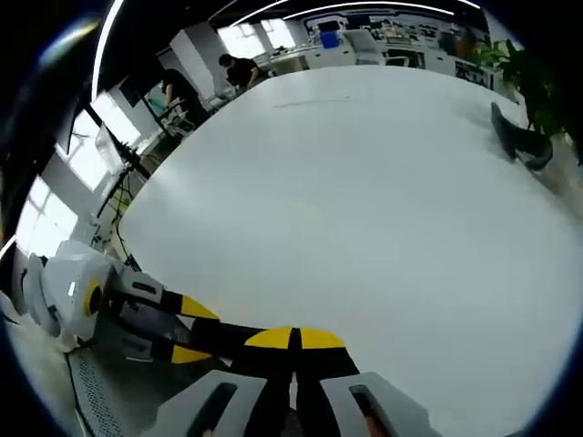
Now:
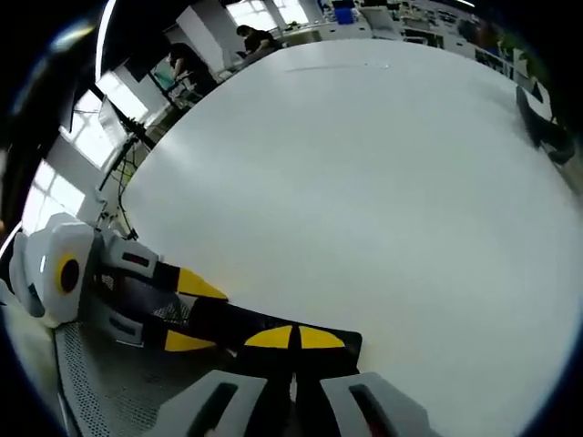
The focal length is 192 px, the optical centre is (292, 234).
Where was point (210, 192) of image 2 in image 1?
[209, 226]
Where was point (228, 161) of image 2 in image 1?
[223, 197]
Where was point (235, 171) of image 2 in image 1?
[230, 207]
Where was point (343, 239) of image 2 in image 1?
[328, 267]
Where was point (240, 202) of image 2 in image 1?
[237, 236]
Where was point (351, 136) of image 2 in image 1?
[333, 171]
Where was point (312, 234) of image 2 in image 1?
[301, 264]
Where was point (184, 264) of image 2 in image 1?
[188, 292]
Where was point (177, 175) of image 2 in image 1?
[174, 207]
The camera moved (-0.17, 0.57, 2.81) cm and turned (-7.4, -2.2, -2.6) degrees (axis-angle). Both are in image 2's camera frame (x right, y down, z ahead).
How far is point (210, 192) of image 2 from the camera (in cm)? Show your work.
Match in image 1: (209, 226)
Lens distortion: too large to triangulate
Depth ≈ 24.9 cm
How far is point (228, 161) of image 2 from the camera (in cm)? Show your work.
Match in image 1: (223, 197)
Lens distortion: too large to triangulate
Depth ≈ 26.8 cm
